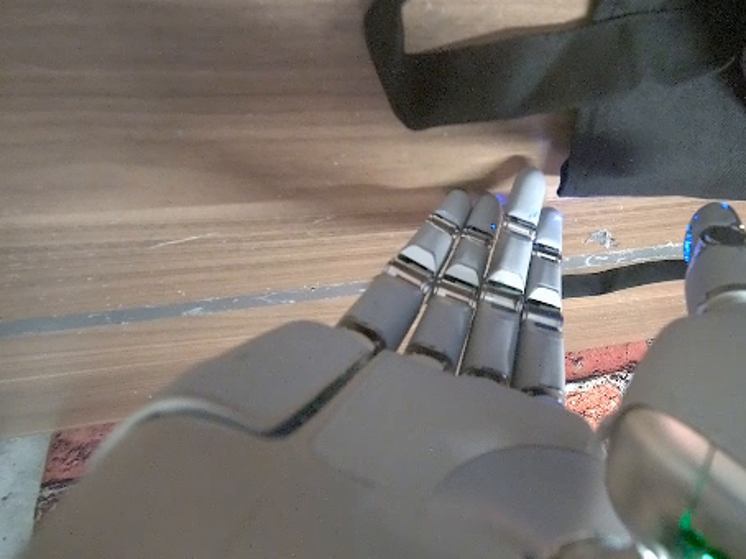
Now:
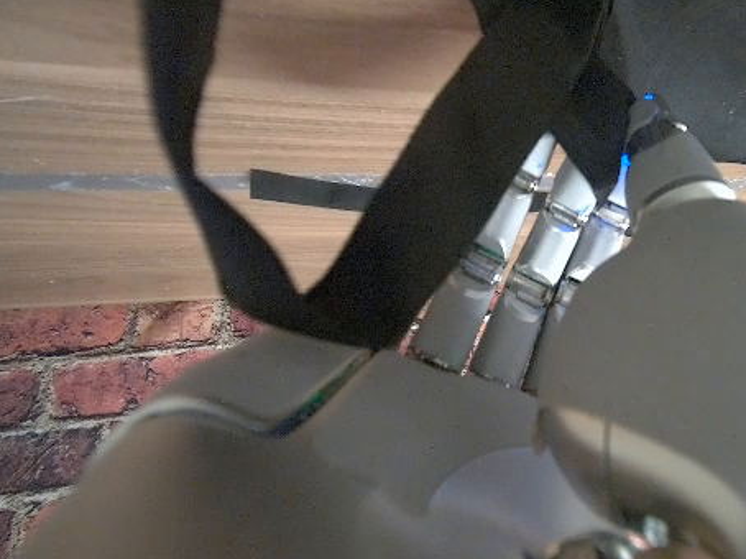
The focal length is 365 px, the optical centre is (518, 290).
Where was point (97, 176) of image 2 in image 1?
[229, 299]
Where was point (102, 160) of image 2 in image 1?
[239, 284]
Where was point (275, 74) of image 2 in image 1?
[434, 185]
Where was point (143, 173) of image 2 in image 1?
[273, 291]
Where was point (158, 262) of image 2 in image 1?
hidden
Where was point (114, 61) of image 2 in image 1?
[286, 193]
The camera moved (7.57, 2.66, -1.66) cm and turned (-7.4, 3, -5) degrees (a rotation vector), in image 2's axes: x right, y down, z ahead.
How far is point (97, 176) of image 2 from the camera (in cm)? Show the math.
Same point in image 1: (229, 299)
Lens distortion: small, but non-square pixels can throw off triangulation
Depth by eye ≈ 22.8 cm
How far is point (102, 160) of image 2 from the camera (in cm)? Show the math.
Same point in image 1: (239, 284)
Lens distortion: small, but non-square pixels can throw off triangulation
Depth by eye ≈ 21.5 cm
